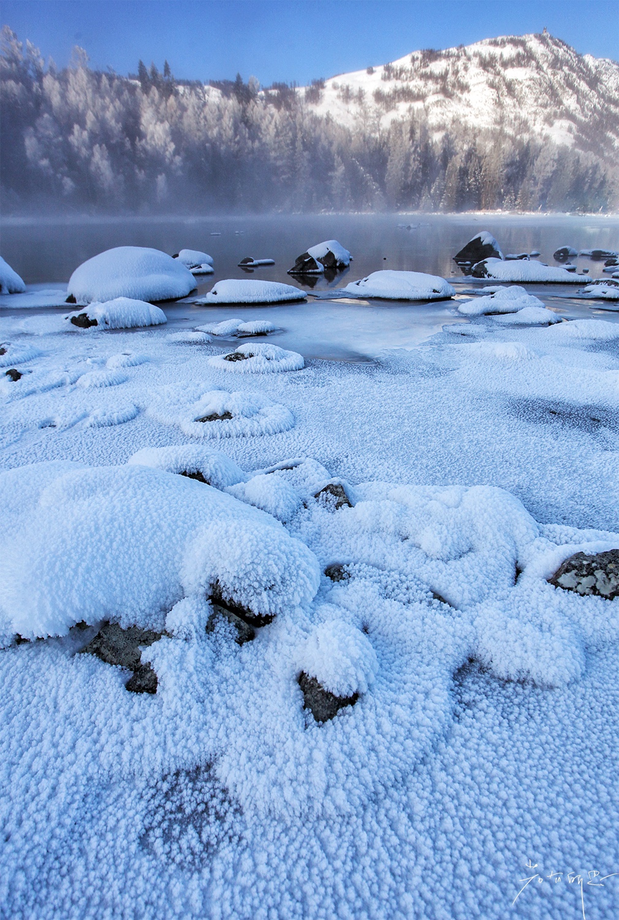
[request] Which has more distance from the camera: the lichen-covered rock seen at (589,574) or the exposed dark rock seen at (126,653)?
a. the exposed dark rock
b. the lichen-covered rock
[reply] b. the lichen-covered rock
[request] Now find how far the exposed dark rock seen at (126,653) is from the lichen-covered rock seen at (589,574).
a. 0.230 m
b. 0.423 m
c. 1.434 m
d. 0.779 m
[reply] c. 1.434 m
